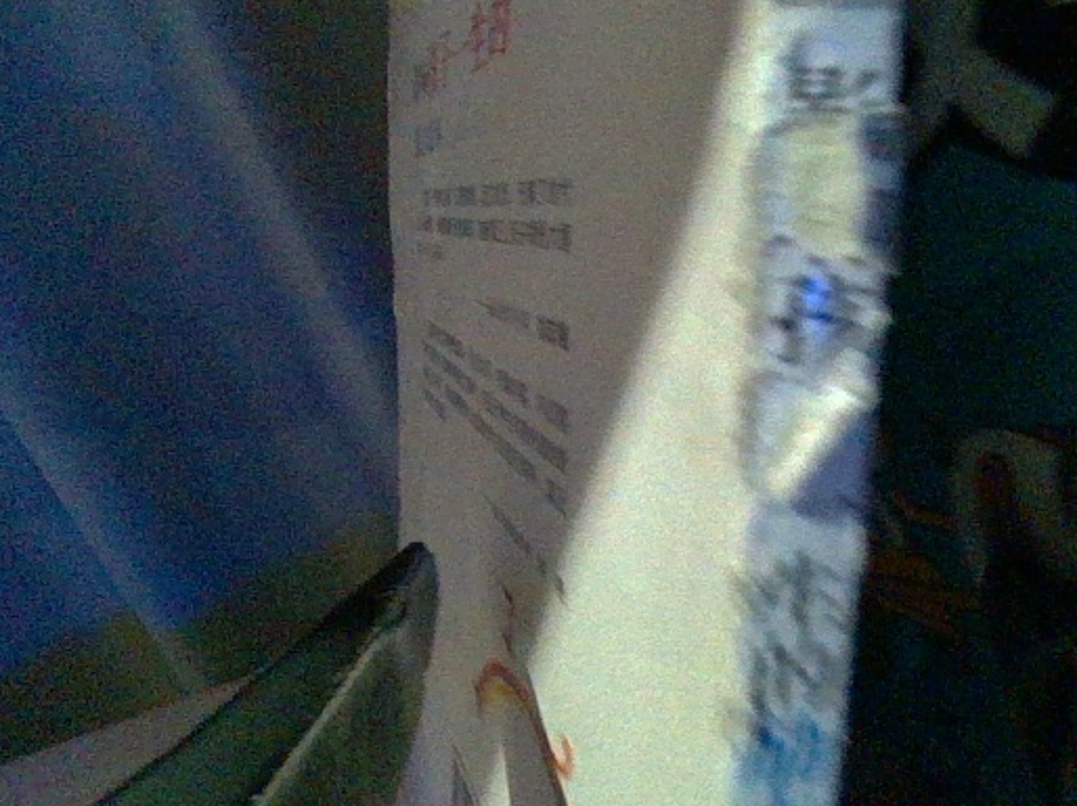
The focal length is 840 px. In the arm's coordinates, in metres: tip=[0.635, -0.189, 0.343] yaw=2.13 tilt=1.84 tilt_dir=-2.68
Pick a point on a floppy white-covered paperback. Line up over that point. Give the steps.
Floppy white-covered paperback: at (591, 308)
Going straight down, the gripper lands at: (703, 579)
Error right in the image ≈ 0.000 m
Error up in the image ≈ -0.019 m, ignoring height (the point only appears above the landing spot because of the viewpoint)
Image right, in the arm's axes = (cos(yaw), sin(yaw)) = (cos(2.13), sin(2.13)) = (-0.531, 0.848)
Image up, in the arm's axes = (-sin(yaw), cos(yaw)) = (-0.848, -0.531)
Move = error right * image right + error up * image up = 0.000 * (-0.531, 0.848) + (-0.019) * (-0.848, -0.531) = (0.016, 0.010) m
New position = tip + move = (0.635, -0.189) + (0.016, 0.010) = (0.651, -0.179) m
Distance to move = sqrt(0.016^2 + 0.010^2) = 0.019 m
Already lined up (within 0.02 m)? 0.019 < 0.02, so yes
